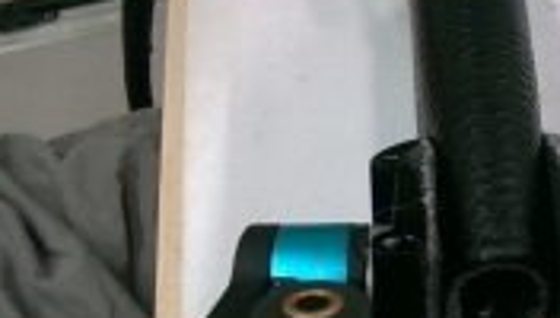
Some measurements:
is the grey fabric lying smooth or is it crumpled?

crumpled, with lots of folds

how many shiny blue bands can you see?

there's just one blue band.

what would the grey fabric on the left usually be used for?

it looks like soft cloth, so probably for wearing or covering something.

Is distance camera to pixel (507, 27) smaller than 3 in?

no

